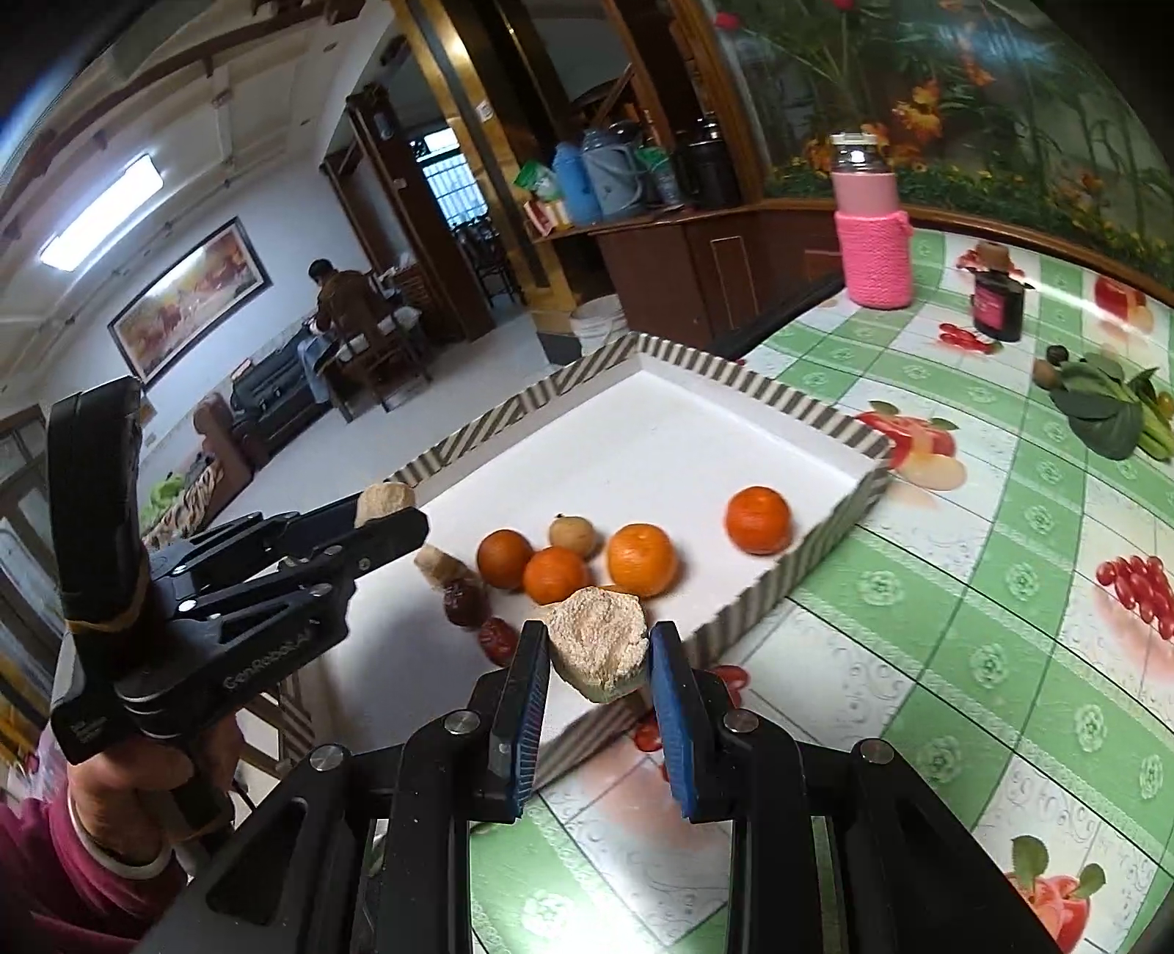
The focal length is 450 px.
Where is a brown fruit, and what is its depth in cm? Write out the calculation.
Pixel: (503, 555)
Opposite edges: (492, 585), (513, 531)
Size in pixels = √((513 - 492)² + (585 - 531)²) = 58 px
Actual size ≈ 3.0 cm
Distance = focal length · actual size / size in pixels = 450 · 3.0 / 58 = 23.3 cm
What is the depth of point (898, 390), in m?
0.27
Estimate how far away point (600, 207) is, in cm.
132.0
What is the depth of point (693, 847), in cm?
13.2
